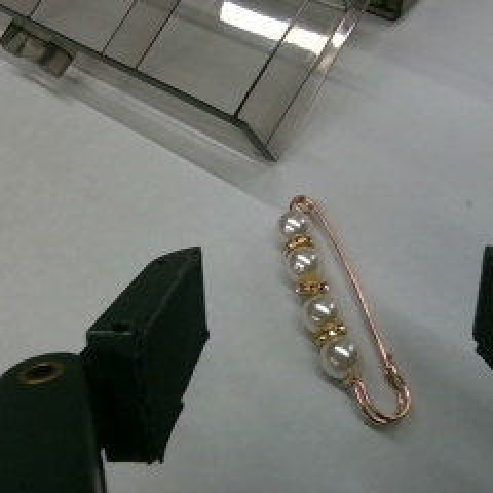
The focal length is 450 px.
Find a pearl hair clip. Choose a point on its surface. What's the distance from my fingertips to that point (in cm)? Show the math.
Where the fingertips would meet: pixel (338, 272), depth ~ 11.2 cm
Pearl hair clip: pixel (337, 350), depth ~ 12.5 cm
Ahead = object depth - fingertip depth = 12.5 - 11.2 = 1.3 cm
Right of the fingertips ~ 0.1 cm
Down from the fingertips ~ 2.3 cm
Straight-line distance = sqrt(ahead**2 + right**2 + down**2) = sqrt(1.3**2 + 0.1**2 + 2.3**2) = 2.6 cm
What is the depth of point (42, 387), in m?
0.061
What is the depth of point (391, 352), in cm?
12.9
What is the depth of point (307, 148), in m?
0.168
